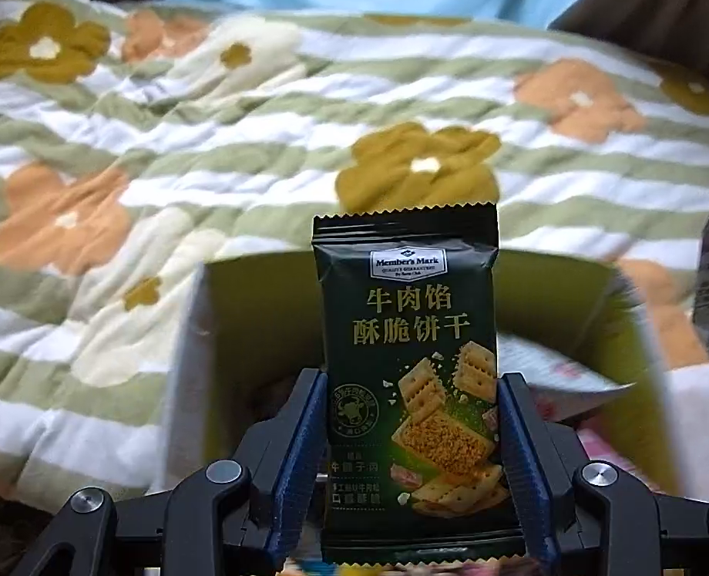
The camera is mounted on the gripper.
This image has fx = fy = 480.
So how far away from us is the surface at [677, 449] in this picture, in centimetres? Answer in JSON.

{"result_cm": 19.1}

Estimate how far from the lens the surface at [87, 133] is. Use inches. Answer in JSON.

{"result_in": 28.2}

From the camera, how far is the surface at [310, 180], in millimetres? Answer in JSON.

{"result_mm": 696}

